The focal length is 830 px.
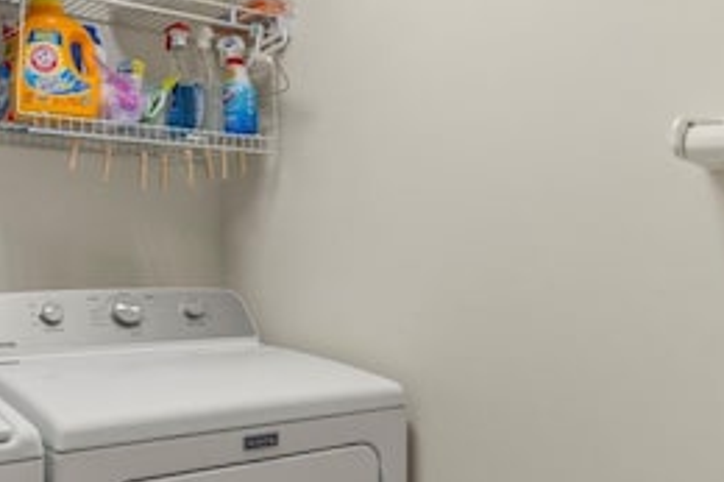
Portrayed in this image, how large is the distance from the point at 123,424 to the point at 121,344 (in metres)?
0.62

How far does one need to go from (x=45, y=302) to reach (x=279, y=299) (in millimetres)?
604

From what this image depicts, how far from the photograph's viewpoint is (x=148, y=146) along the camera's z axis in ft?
6.80

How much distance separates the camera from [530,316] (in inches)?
62.6

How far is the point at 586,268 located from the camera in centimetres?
151

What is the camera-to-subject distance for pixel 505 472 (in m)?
1.62

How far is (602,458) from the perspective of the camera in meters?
1.48

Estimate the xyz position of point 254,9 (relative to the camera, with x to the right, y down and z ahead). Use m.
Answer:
(-0.28, -0.58, 2.07)

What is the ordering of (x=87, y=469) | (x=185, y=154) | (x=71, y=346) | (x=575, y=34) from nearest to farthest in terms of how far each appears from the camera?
(x=87, y=469) → (x=575, y=34) → (x=71, y=346) → (x=185, y=154)

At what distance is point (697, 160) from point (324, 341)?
1.00 meters

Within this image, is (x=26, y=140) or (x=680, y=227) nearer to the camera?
(x=680, y=227)

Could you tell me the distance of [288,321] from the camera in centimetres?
213

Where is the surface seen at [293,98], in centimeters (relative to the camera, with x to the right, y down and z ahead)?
(-18, -36, 210)

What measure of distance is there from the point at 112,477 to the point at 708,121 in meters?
1.07

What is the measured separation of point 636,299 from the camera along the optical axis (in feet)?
4.72

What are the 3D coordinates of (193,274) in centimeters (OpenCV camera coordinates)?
(-49, 10, 231)

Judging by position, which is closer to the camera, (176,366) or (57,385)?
(57,385)

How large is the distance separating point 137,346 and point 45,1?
2.66 ft

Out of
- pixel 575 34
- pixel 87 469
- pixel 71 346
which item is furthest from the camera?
pixel 71 346

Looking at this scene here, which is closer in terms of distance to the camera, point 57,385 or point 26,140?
point 57,385

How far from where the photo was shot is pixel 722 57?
4.40 ft

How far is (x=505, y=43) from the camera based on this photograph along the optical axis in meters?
1.63

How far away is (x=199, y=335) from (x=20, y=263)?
0.48m
